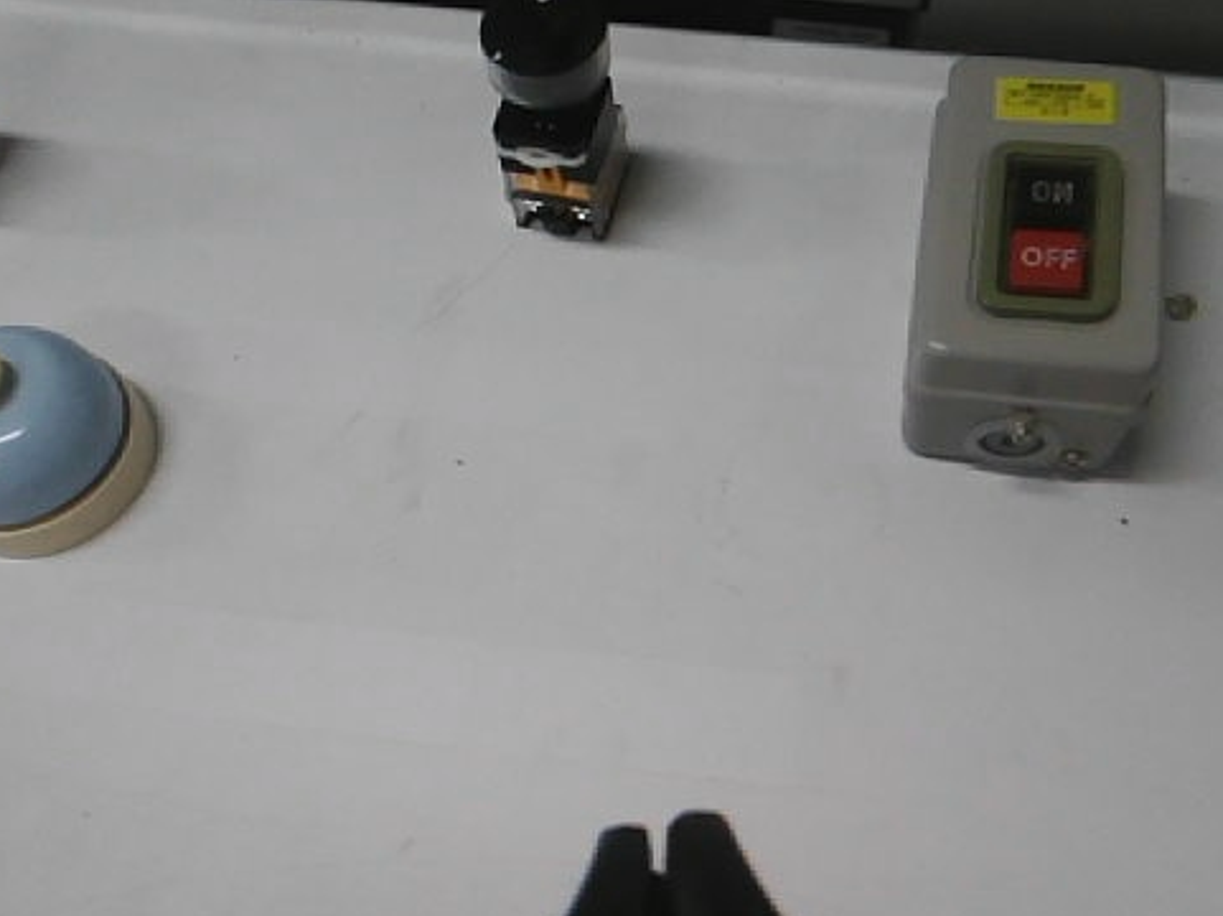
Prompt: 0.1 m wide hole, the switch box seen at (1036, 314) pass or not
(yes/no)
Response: Yes.

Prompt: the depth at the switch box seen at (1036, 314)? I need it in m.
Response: 0.30 m.

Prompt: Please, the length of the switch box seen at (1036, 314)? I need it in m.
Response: 0.11 m.

